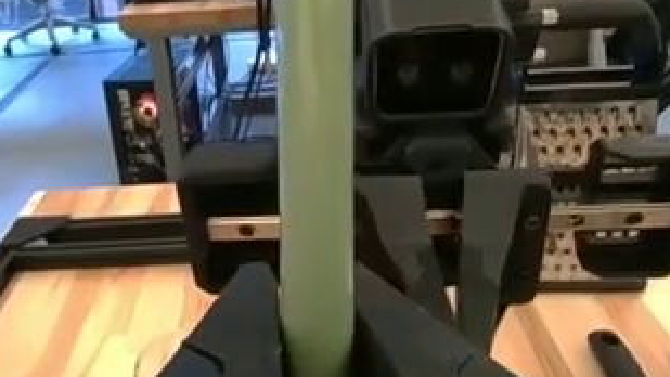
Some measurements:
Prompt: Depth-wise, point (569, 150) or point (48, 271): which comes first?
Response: point (569, 150)

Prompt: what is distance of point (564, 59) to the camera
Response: 589 mm

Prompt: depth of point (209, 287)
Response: 278 mm

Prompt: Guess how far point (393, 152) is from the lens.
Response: 265 mm

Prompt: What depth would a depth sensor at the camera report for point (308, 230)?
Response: 81 mm

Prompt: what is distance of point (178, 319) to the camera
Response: 612 mm

